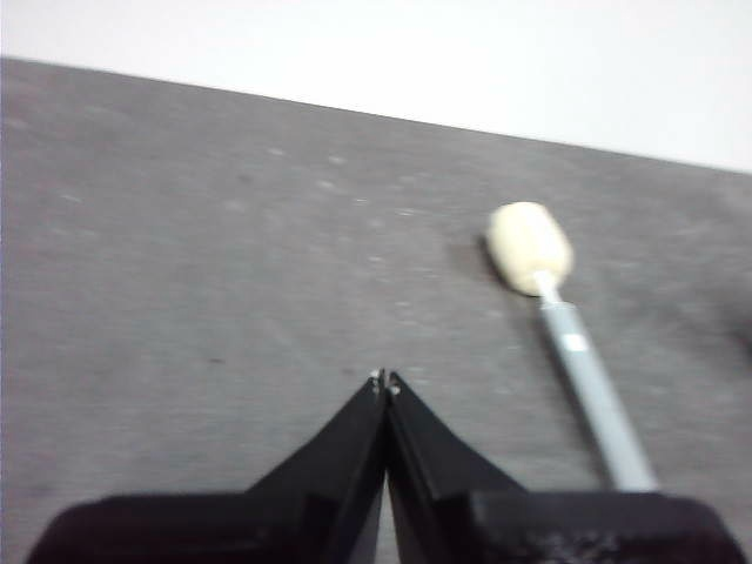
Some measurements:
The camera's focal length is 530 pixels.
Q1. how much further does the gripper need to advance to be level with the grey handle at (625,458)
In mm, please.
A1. 112

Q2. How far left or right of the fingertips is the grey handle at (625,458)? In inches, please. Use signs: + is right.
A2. +4.9

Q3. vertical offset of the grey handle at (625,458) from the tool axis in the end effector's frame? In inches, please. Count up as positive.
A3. -4.3

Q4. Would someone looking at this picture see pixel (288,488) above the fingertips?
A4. no

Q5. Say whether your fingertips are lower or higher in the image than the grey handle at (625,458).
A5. higher

